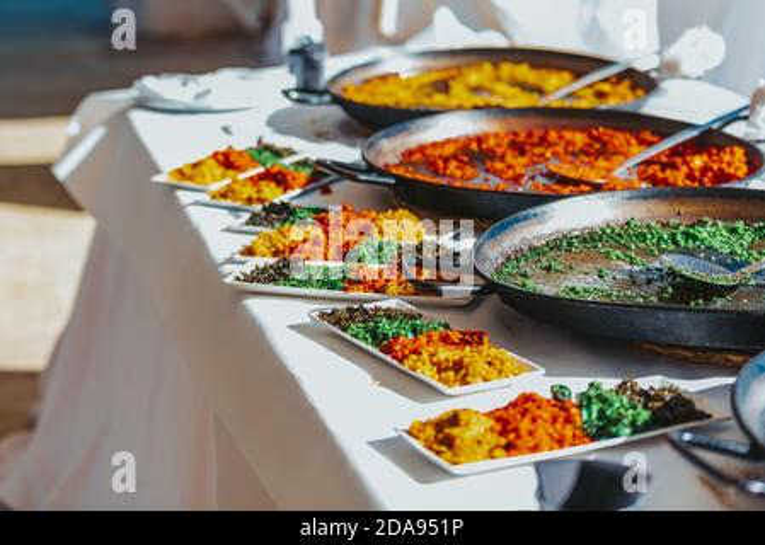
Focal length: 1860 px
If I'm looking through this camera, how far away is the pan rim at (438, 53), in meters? Around 3.104 meters.
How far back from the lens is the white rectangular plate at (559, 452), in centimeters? Around 166.5 centimeters.
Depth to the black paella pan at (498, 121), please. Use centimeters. Around 260.0 centimeters.
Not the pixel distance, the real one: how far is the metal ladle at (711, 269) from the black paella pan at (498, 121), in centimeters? Around 72.7 centimeters.
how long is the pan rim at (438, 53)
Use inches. Around 20.2 inches.
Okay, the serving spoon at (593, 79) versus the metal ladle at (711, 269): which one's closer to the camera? The metal ladle.
